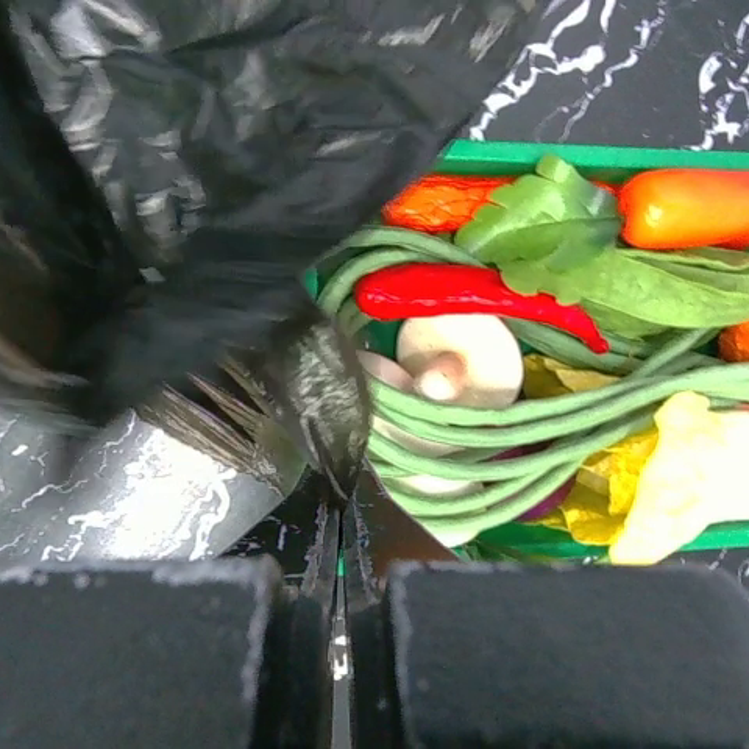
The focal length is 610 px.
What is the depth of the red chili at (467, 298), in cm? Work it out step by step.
True size ≈ 14.1 cm
Edges: (358, 282), (592, 318)
Apparent size = sqrt((592 - 358)^2 + (318 - 282)^2) = 237 px
Depth = focal length * true size / apparent size = 610 * 14.1 / 237 = 36.3 cm
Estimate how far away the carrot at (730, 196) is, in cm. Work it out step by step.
True size ≈ 4.3 cm
Edges: (730, 170), (730, 245)
Apparent size = 245 - 170 = 75 px
Depth = focal length * true size / apparent size = 610 * 4.3 / 75 = 35.0 cm
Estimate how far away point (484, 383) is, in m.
0.365
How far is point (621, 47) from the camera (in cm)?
41.0
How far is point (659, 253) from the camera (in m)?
0.356
